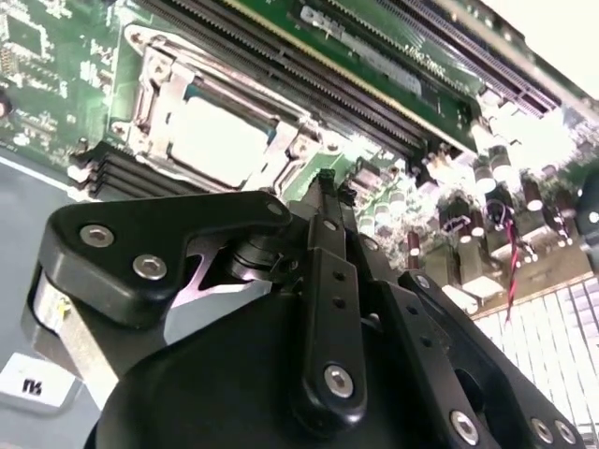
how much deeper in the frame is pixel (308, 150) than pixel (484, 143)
1.3 inches
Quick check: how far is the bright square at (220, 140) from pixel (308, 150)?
1.6 inches
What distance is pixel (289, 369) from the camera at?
2.7 inches
